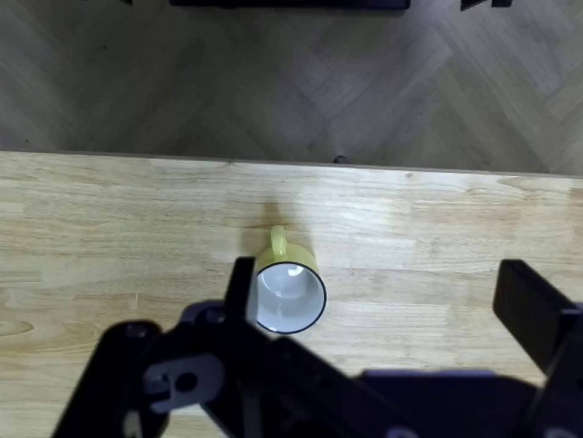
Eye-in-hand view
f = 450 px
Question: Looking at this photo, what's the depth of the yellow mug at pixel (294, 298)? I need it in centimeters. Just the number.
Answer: 61.2

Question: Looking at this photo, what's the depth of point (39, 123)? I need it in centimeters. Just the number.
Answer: 123.8

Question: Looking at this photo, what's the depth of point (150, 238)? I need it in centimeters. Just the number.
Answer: 59.7

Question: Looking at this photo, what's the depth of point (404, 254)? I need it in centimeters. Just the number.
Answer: 60.9

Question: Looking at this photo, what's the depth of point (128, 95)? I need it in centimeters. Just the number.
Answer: 122.4

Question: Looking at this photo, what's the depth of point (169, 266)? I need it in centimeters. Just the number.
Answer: 60.9

